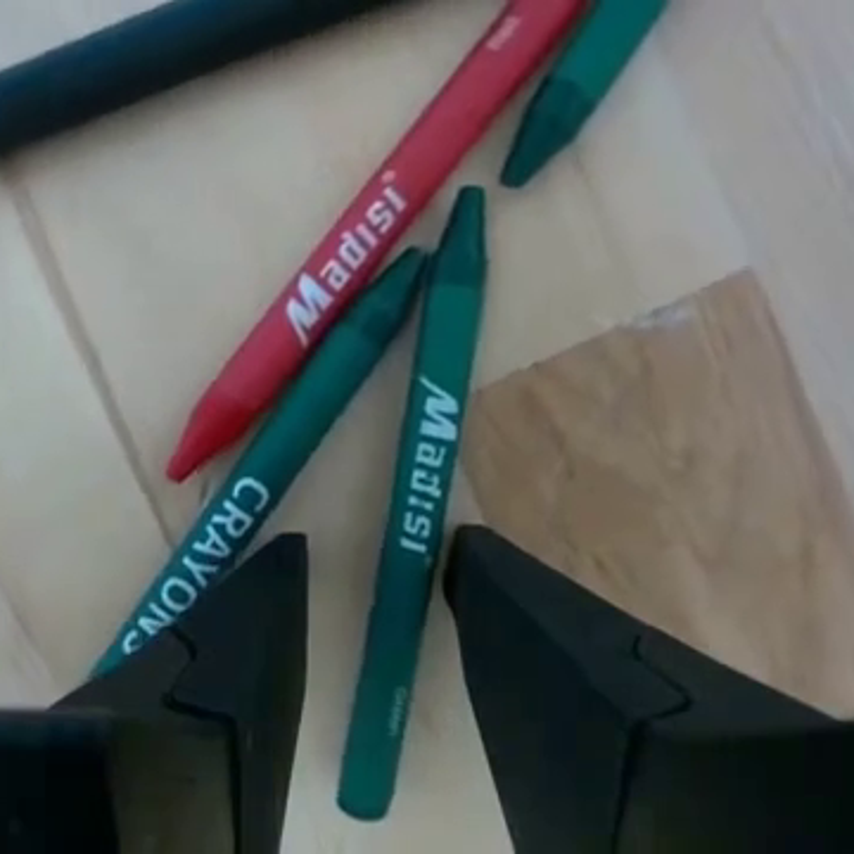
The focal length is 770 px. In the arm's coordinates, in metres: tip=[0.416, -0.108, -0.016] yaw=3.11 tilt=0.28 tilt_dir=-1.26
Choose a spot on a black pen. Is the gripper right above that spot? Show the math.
Black pen: pixel (27, 107)
Going straight down, the gripper lands at: (386, 569)
Error right in the image ≈ -0.043 m
Error up in the image ≈ 0.061 m
Image right, in the arm's axes = (cos(yaw), sin(yaw)) = (cos(3.11), sin(3.11)) = (-1.000, 0.032)
Image up, in the arm's axes = (-sin(yaw), cos(yaw)) = (-0.032, -1.000)
Move = error right · image right + error up · image up = -0.043 · (-1.000, 0.032) + 0.061 · (-0.032, -1.000) = (0.041, -0.062) m
New position = tip + move = (0.416, -0.108) + (0.041, -0.062) = (0.457, -0.170) m
Length of the move = √(0.041² + (-0.062)²) = 0.074 m
Lined up (within 0.02 m)? 0.074 ≥ 0.02, so no
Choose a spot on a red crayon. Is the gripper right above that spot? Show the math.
Red crayon: pixel (347, 262)
Going straight down, the gripper lands at: (386, 569)
Error right in the image ≈ -0.004 m
Error up in the image ≈ 0.041 m
Image right, in the arm's axes = (cos(yaw), sin(yaw)) = (cos(3.11), sin(3.11)) = (-1.000, 0.032)
Image up, in the arm's axes = (-sin(yaw), cos(yaw)) = (-0.032, -1.000)
Move = error right · image right + error up · image up = -0.004 · (-1.000, 0.032) + 0.041 · (-0.032, -1.000) = (0.003, -0.041) m
New position = tip + move = (0.416, -0.108) + (0.003, -0.041) = (0.419, -0.149) m
Length of the move = √(0.003² + (-0.041)²) = 0.041 m
Lined up (within 0.02 m)? 0.041 ≥ 0.02, so no
